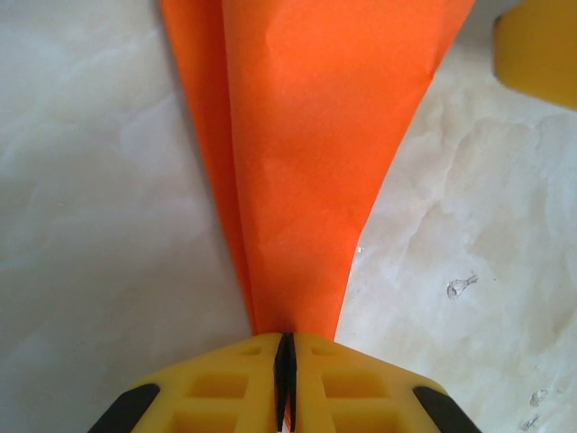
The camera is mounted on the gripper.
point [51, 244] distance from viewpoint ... 2.8 in
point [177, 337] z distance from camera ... 3.3 in
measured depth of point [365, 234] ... 4.0 in
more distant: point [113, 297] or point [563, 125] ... point [563, 125]
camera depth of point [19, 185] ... 2.7 in
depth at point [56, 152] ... 2.7 in
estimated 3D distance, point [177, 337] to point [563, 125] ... 6.0 in
